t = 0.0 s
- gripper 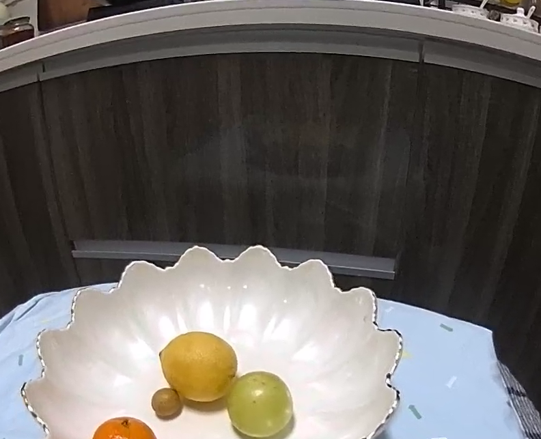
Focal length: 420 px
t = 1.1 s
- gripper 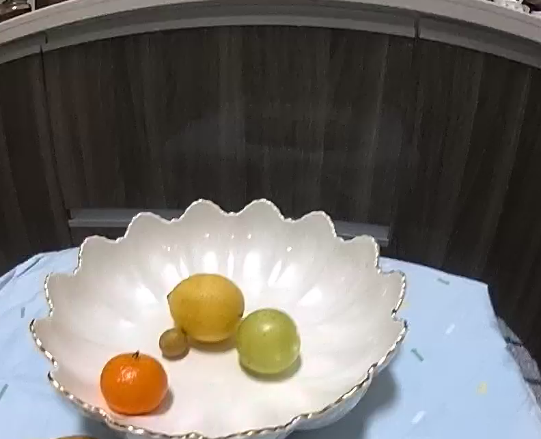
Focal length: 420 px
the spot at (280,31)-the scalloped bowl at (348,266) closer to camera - The scalloped bowl at (348,266)
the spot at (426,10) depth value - 0.504 m
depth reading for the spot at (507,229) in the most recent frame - 0.629 m
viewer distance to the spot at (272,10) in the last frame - 0.560 m
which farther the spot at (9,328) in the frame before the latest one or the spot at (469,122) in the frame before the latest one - The spot at (469,122) in the frame before the latest one
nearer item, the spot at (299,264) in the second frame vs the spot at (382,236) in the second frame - The spot at (299,264) in the second frame
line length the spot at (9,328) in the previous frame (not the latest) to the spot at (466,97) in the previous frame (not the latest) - 0.646 m
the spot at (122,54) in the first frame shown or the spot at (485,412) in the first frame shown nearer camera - The spot at (485,412) in the first frame shown
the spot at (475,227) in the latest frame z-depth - 0.641 m
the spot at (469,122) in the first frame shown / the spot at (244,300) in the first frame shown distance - 0.398 m
